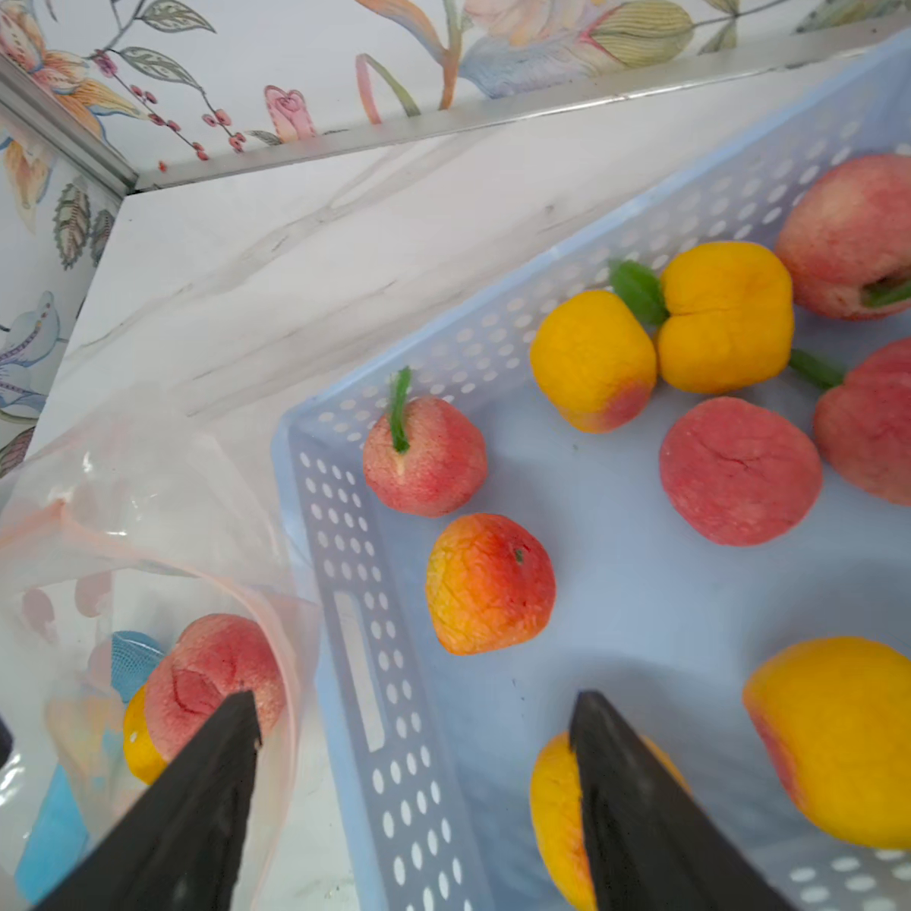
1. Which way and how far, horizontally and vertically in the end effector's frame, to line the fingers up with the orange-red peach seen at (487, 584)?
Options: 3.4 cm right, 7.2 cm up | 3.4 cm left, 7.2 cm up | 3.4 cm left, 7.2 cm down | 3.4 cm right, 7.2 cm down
3.4 cm right, 7.2 cm down
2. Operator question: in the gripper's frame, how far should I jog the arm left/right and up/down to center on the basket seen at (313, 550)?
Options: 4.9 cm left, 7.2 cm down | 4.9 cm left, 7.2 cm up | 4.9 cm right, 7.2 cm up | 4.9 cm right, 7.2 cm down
4.9 cm left, 7.2 cm down
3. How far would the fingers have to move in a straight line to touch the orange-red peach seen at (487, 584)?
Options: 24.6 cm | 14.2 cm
14.2 cm
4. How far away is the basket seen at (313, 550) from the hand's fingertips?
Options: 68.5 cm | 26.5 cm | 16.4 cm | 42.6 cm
16.4 cm
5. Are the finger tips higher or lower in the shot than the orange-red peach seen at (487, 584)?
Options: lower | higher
lower
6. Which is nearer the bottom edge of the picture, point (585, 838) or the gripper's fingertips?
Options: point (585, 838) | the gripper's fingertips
point (585, 838)
